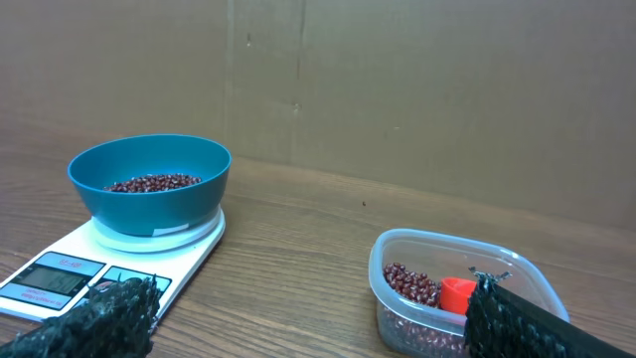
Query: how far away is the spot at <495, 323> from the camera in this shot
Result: About 8.5 centimetres.
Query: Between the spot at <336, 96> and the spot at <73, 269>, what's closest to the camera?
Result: The spot at <73, 269>.
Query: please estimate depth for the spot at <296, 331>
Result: About 29.8 centimetres.
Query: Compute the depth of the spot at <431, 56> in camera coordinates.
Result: About 52.4 centimetres.
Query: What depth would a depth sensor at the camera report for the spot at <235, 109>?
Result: About 63.4 centimetres.
